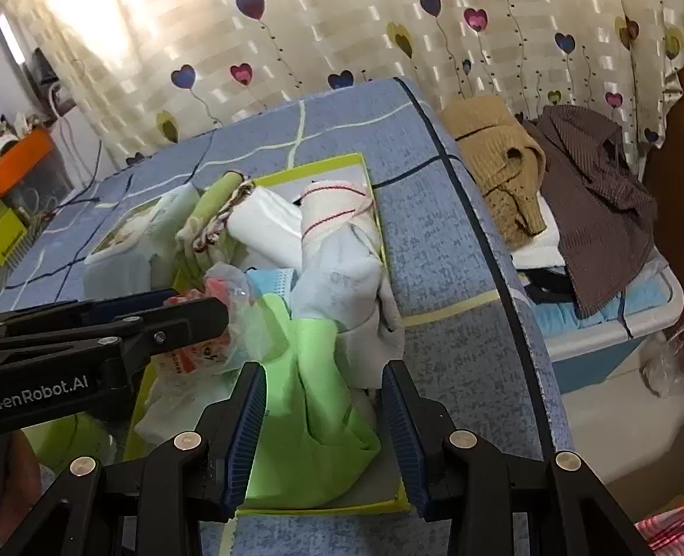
<question>From where the camera stands, is the spot at (75, 285) or the spot at (524, 222) closer? Format: JSON</question>
<answer>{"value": "spot at (75, 285)"}</answer>
<question>What's the distance to the spot at (379, 332) from the camera position in cm? Format: JSON</question>
<answer>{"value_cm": 15.5}</answer>
<question>which of the spot at (180, 429) and the spot at (51, 231) does the camera see from farther away
Format: JSON</question>
<answer>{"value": "spot at (51, 231)"}</answer>
